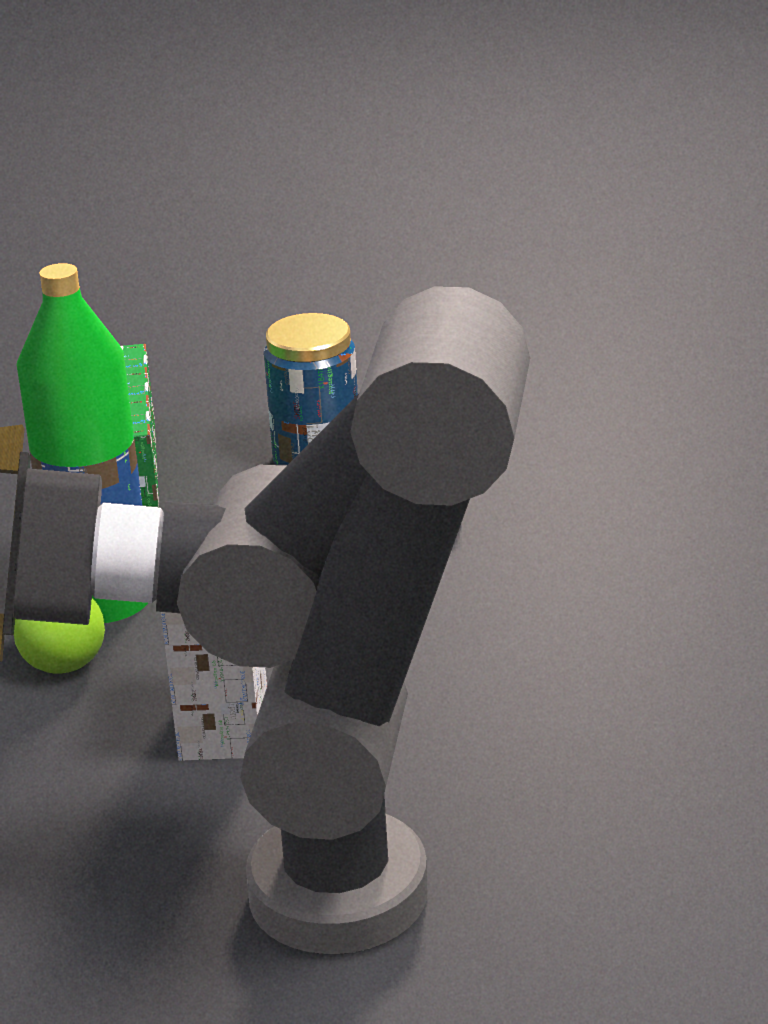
- depth excess of the jar at pixel 306,379 over the point at 324,445: 2.1 ft
- estimated depth of the point at 341,397: 6.6 ft
- the jar at pixel 306,379 to the point at 324,445 straight line: 2.2 ft
- estimated 3D distance, the point at 213,445 to the point at 9,174: 2.7 ft
- the point at 213,445 camera depth: 6.9 ft
